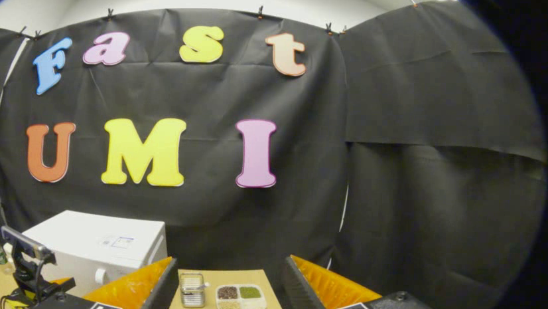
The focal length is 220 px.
Prompt: Is distance camera to the basket @ 193,290 smaller than 40 in?
Response: Yes.

Prompt: how about the microwave @ 100,246, is it farther than 6 in from the camera
Response: Yes.

Prompt: camera to the spot at pixel 154,169 distance pls
No need to be exact.
Response: Around 29 in.

Prompt: The spot at pixel 198,49 closer than 50 in to the lens?
Response: Yes.

